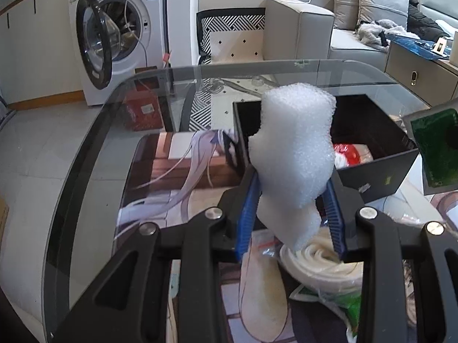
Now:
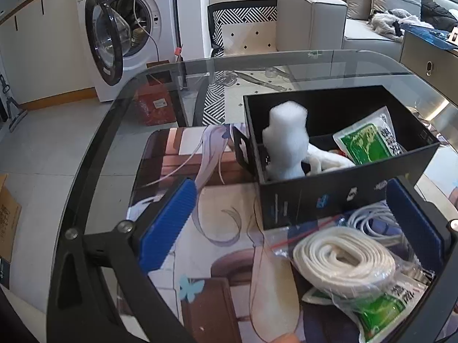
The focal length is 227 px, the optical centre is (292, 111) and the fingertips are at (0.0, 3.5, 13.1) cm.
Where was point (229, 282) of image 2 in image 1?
[219, 281]
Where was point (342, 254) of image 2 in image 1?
[327, 253]
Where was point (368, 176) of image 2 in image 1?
[351, 178]
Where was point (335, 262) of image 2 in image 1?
[320, 259]
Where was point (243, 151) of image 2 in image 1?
[232, 155]
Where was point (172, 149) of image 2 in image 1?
[162, 153]
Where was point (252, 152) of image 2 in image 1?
[241, 156]
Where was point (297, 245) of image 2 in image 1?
[284, 245]
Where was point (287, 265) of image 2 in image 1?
[274, 264]
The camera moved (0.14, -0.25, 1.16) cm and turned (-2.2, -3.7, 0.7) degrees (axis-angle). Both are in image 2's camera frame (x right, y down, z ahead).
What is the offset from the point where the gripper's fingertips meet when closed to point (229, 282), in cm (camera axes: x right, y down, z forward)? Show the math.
Same point in image 1: (219, 281)
Lens distortion: large, but it has little effect on this depth
With the camera's turn undone = (219, 281) rotated by (2.2, 3.7, -0.7) degrees = (239, 266)
Disparity in y = 266 - 282 = -16 px
Pixels from centre = 266 - 111 = 155 px
Depth = (focal length * move down - pixels from centre * move ahead) / disparity = (227 * (-0.25) - 155 * 1.16) / (-16) = (-56.75 - 179.8) / (-16) = -236.55 / (-16) = 14.8 cm
Right of the camera: about -5.4 cm
Down from the camera: about 14.7 cm
From the fingertips = (right, down, depth) - fingertips = (-5.4, 14.7, 14.8) - (0.0, 3.5, 13.1) = (-5.4, 11.2, 1.7) cm
Between the fingers? no
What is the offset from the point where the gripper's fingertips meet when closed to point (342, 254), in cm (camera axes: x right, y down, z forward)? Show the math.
Same point in image 1: (327, 253)
Lens distortion: too large to triangulate
Depth by eye: about 14.8 cm
Right of the camera: about 4.0 cm
Down from the camera: about 11.2 cm
From the fingertips = (right, down, depth) - fingertips = (4.0, 11.2, 14.8) - (0.0, 3.5, 13.1) = (4.0, 7.7, 1.7) cm
Between the fingers? no
